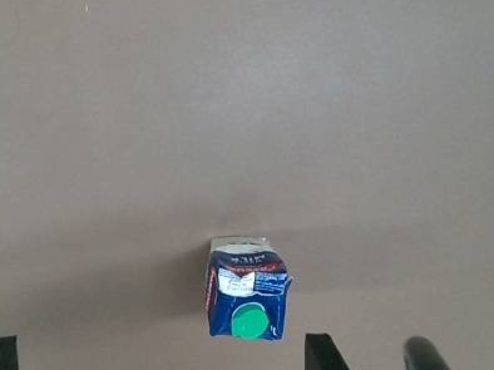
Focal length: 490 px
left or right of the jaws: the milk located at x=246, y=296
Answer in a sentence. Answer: Compared with the jaws, the milk located at x=246, y=296 is off to the right.
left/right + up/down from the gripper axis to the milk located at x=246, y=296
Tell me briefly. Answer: It's 5.8 centimeters right and 8.1 centimeters down.
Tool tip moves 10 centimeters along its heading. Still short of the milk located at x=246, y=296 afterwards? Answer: Yes
